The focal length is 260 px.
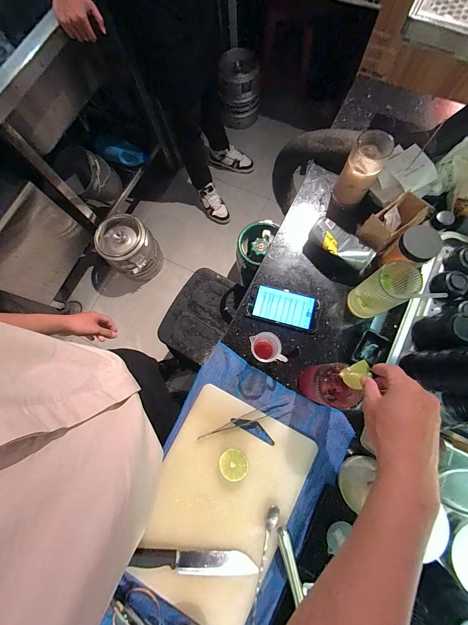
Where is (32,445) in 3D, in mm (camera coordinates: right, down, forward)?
(-178, 118, 229)

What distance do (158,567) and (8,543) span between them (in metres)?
0.383

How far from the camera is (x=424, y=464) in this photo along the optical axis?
23.7 centimetres

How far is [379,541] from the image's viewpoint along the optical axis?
22.1 cm

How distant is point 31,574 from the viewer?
0.167 metres

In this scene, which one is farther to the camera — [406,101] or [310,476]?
[406,101]

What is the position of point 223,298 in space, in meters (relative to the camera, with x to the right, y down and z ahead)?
(-0.037, -0.049, 0.927)

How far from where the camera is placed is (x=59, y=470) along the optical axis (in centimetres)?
23.5

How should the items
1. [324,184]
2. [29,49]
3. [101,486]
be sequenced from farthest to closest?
[29,49]
[324,184]
[101,486]

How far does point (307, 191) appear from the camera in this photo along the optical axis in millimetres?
612

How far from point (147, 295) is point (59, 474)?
120.4cm

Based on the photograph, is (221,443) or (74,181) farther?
(74,181)

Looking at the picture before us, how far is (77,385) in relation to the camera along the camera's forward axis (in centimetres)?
32.0

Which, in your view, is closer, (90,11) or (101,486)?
(101,486)

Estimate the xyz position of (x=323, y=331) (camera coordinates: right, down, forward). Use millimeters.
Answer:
(184, 39, 536)

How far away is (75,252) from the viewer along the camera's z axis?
3.928 feet

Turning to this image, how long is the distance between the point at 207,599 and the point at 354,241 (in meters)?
0.693

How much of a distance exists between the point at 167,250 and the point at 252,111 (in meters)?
0.921

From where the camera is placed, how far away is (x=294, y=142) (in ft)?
2.169

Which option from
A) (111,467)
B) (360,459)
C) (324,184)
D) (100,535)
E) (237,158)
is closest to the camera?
(100,535)

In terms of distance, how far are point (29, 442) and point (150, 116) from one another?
1548 millimetres

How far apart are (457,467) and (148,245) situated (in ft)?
3.978

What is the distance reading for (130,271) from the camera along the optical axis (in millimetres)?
1241
